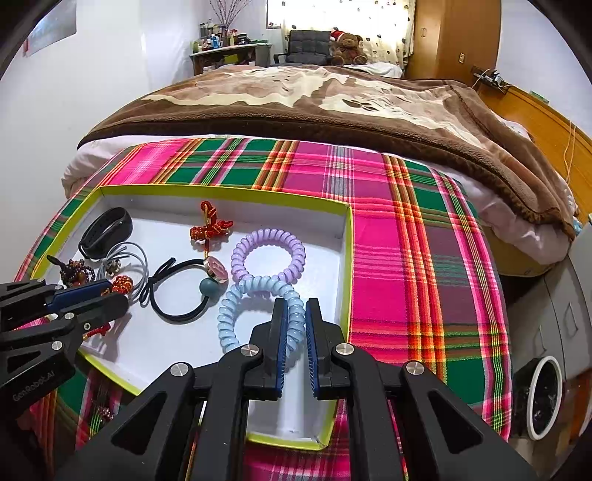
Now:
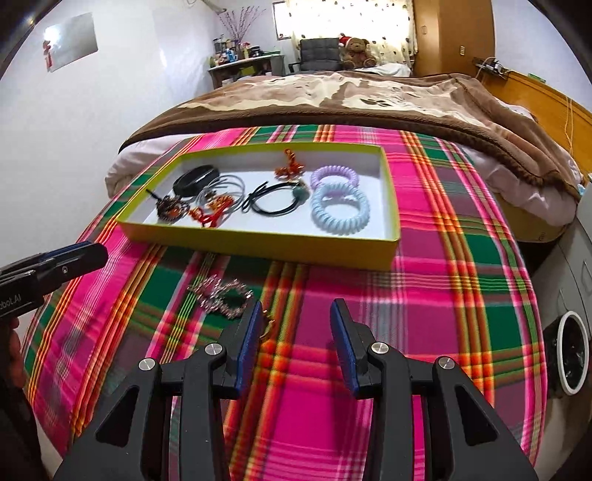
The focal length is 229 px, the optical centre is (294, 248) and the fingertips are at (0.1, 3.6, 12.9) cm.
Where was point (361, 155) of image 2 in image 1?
[316, 213]
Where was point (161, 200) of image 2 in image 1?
[65, 267]
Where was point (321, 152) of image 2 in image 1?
[259, 205]
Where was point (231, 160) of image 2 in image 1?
[150, 202]
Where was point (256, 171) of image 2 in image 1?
[175, 224]
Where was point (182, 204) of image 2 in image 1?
[88, 271]
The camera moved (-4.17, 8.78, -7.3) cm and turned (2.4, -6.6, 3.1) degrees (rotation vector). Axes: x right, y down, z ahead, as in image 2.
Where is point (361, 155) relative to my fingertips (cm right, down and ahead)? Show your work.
Same point in image 1: (316, 213)
Lens distortion: too large to triangulate
Depth by eye ≈ 23.9 cm
Right of the camera ≈ 7.7 cm
Down from the camera ≈ -10.7 cm
From the fingertips = (right, down, depth) - fingertips = (7.7, -10.7, 23.9) - (0.1, 3.6, 12.9) = (7.6, -14.3, 11.0) cm
Would the fingertips close on that exact spot? no
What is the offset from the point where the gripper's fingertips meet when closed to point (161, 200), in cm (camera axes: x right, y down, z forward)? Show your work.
Same point in image 1: (65, 267)
Lens distortion: too large to triangulate
Depth by eye ≈ 22.1 cm
Right of the camera ≈ -14.8 cm
Down from the camera ≈ -5.3 cm
From the fingertips = (right, down, depth) - fingertips = (-14.8, -5.3, 22.1) - (0.1, 3.6, 12.9) = (-14.9, -8.9, 9.2) cm
Would the fingertips close on that exact spot? no
